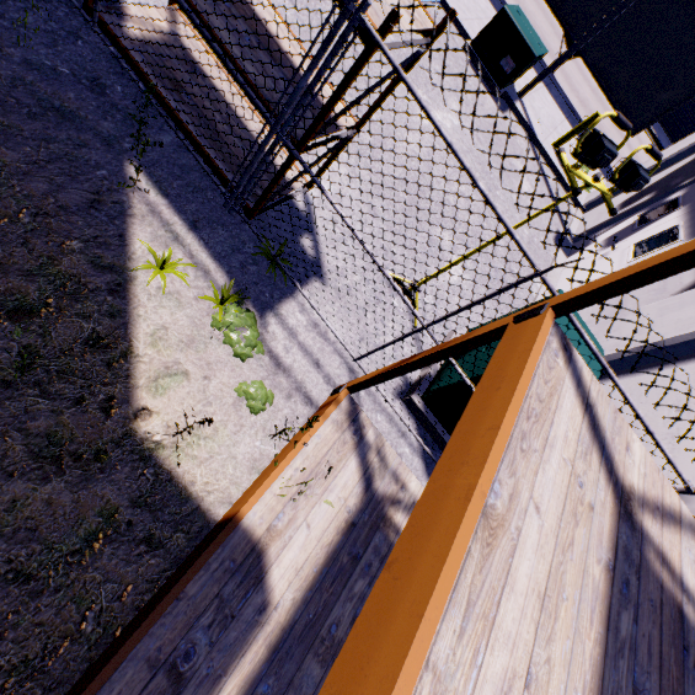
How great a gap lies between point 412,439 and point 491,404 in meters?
2.73

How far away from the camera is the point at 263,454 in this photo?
338 centimetres

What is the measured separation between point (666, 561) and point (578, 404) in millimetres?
940

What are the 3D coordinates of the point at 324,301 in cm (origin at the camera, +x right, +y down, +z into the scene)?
(-27, -51, 435)

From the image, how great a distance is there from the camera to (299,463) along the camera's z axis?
332 cm

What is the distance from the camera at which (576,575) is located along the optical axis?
1.69m

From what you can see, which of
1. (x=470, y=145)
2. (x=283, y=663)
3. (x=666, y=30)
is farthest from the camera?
(x=666, y=30)

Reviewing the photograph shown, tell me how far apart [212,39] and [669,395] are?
200 inches

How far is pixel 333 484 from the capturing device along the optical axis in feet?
11.4

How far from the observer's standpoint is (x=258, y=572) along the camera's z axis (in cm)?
286

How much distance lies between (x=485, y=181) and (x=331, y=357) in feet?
19.3

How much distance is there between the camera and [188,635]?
2.50 m

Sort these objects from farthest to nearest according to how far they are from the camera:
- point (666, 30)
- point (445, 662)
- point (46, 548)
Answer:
point (666, 30) > point (46, 548) > point (445, 662)

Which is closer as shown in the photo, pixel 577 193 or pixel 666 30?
pixel 577 193

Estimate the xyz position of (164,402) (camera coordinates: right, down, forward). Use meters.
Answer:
(-1.44, 0.43, 3.02)

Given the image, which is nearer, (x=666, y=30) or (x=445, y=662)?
(x=445, y=662)

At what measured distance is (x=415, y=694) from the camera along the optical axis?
109cm

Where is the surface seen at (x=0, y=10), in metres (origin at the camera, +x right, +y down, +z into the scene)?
(-2.99, -2.90, 3.17)

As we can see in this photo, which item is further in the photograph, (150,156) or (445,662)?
(150,156)

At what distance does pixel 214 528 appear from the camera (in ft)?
9.61

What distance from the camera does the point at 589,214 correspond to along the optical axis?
410 inches

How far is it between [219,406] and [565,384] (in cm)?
252

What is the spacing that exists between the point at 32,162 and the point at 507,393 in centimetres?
380
